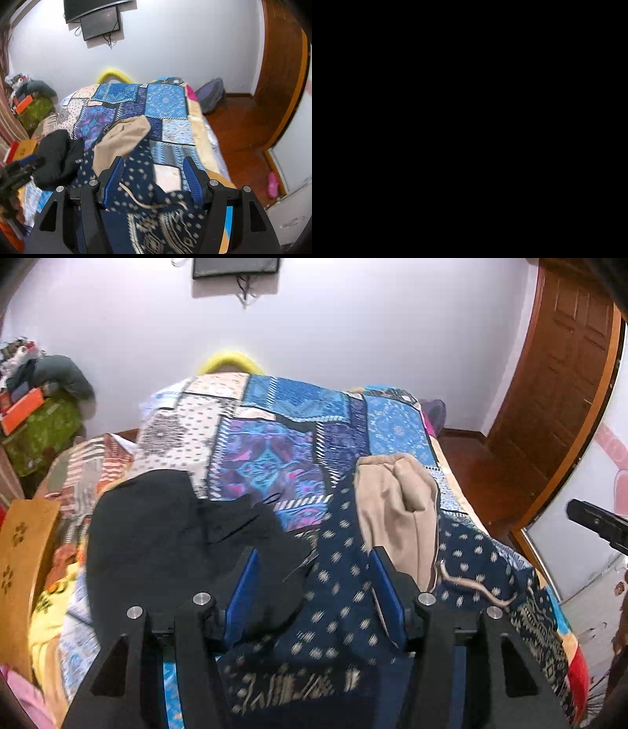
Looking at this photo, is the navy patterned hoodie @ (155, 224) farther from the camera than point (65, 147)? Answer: Nope.
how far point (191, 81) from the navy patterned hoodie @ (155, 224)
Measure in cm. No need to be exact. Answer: 148cm.
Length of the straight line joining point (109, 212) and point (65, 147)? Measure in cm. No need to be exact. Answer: 34cm.
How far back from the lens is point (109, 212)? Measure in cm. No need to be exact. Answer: 21cm.
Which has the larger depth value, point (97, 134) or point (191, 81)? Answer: Point (191, 81).
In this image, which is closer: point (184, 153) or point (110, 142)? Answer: Point (110, 142).
